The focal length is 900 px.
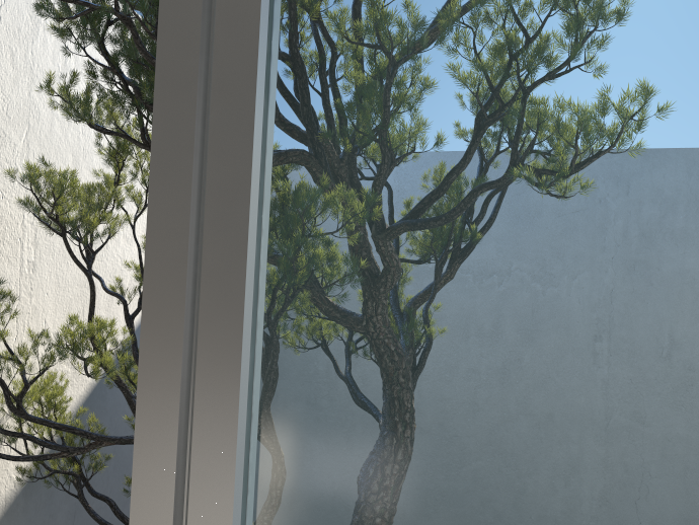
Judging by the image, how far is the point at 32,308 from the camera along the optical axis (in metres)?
4.04

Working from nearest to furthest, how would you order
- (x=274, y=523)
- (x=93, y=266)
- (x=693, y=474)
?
(x=693, y=474) → (x=274, y=523) → (x=93, y=266)

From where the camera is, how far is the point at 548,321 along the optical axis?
1.04 feet

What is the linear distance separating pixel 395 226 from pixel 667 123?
10 cm

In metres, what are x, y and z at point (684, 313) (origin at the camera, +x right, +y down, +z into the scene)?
(0.11, 0.02, 0.30)

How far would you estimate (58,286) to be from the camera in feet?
13.9

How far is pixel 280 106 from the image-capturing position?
355 mm

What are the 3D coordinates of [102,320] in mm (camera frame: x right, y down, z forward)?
(-822, 196, 3000)

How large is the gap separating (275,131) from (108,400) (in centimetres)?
453

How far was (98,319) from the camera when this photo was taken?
2993 mm

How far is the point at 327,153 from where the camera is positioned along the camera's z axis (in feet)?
1.14

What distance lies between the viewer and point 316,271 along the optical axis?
1.12 feet

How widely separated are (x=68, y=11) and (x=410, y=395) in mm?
2570

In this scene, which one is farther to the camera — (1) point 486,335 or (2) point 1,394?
(2) point 1,394

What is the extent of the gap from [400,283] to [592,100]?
0.31 ft

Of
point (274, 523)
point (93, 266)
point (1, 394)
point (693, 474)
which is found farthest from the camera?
point (93, 266)

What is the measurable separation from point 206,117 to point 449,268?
11 centimetres

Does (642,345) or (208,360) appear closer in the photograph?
(642,345)

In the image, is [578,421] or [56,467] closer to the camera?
[578,421]

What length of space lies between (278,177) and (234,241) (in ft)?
0.10

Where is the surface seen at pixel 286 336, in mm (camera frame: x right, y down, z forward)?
(-24, 28, 341)

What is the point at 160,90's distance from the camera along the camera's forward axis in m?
0.36

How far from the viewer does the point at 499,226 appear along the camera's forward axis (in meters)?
0.33
